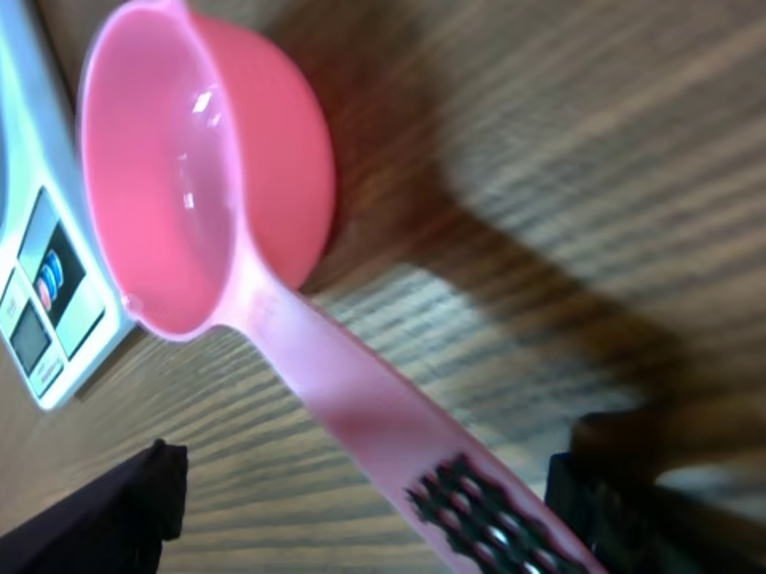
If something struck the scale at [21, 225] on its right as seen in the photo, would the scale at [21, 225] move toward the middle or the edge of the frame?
the edge
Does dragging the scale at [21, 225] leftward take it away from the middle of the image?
yes
